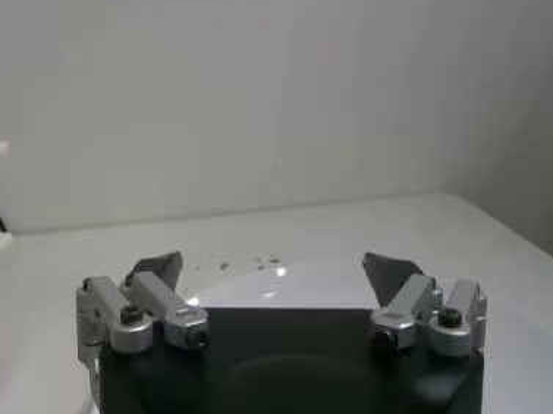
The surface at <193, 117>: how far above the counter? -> 14.1 cm
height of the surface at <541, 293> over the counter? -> 0.0 cm
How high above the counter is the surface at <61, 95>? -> 18.4 cm
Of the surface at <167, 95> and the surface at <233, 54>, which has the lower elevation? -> the surface at <167, 95>
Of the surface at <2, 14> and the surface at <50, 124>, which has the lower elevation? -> the surface at <50, 124>
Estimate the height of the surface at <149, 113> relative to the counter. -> 15.1 cm
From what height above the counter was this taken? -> 25.2 cm
